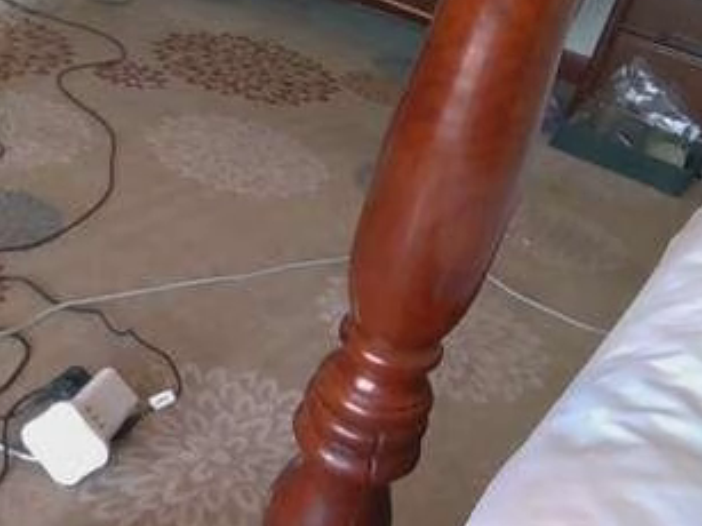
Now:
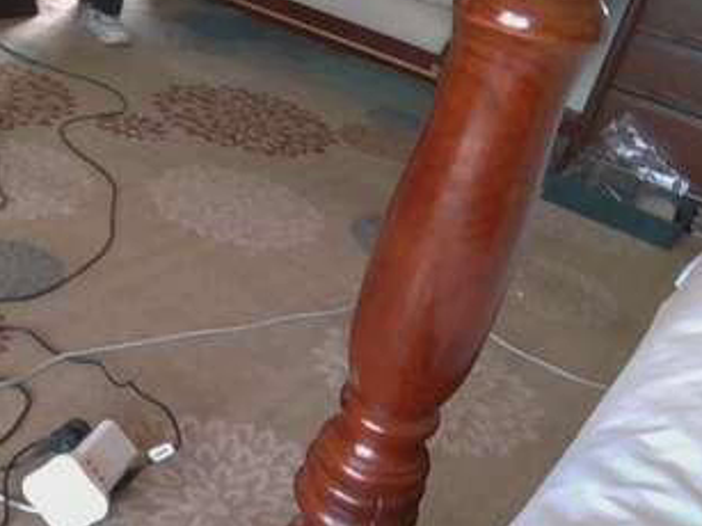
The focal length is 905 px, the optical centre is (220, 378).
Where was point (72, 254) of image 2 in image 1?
[70, 204]
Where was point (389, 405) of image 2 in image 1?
[390, 335]
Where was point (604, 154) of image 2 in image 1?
[614, 99]
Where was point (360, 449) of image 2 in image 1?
[361, 382]
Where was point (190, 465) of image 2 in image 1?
[192, 413]
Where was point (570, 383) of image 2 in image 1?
[575, 329]
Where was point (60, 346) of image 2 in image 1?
[59, 295]
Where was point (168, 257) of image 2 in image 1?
[168, 206]
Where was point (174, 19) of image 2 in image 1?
out of view
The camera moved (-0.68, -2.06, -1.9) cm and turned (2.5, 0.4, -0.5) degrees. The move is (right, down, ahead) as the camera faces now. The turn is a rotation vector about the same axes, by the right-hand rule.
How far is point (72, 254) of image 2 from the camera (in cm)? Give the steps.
Same point in image 1: (70, 204)
Lens distortion: small
With the camera's turn undone = (70, 204) rotated by (-2.5, -0.4, 0.5) degrees = (66, 243)
Parallax in y = 243 - 254 = -11 px
Pixels from centre = 243 - 378 = -135 px
Depth = (focal length * move down - pixels from centre * move ahead) / parallax = (905 * (-2.06) - (-135) * (-1.9)) / (-11) = (-1864.3 - 256.5) / (-11) = -2120.8 / (-11) = 192.8 cm
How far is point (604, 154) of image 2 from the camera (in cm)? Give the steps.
Same point in image 1: (614, 99)
Lens distortion: small
With the camera's turn undone = (614, 99) rotated by (-2.5, -0.4, 0.5) degrees = (604, 146)
Parallax in y = 146 - 154 = -8 px, too small to triangulate
Estimated depth ~ 282.4 cm
